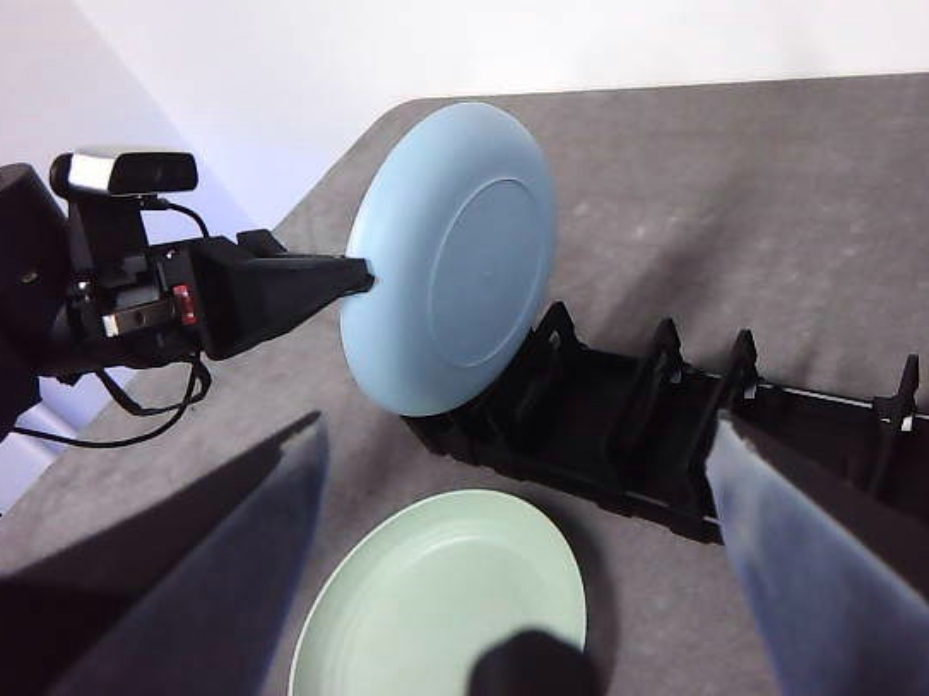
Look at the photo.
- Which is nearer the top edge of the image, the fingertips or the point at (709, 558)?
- The fingertips are nearer the top of the image than the point at (709, 558).
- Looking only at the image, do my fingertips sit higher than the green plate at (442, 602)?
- Yep.
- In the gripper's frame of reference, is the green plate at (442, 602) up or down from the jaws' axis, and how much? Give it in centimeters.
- You'd move 31.3 cm down.
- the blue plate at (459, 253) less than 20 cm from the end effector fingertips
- Nope.
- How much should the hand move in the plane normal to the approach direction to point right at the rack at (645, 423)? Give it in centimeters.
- To line the gripper up with the rack at (645, 423) in its own frame, it should move 8.6 cm to the right and 20.8 cm down.
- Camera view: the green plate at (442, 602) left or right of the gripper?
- Left, as far as I can tell.
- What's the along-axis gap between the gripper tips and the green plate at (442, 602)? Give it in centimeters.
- That'd be 28.8 cm.
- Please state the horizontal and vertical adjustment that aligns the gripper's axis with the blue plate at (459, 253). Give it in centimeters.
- You'd move 3.4 cm to the left and 6.9 cm down.
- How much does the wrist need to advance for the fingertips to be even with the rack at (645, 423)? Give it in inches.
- 13.4 in or so.
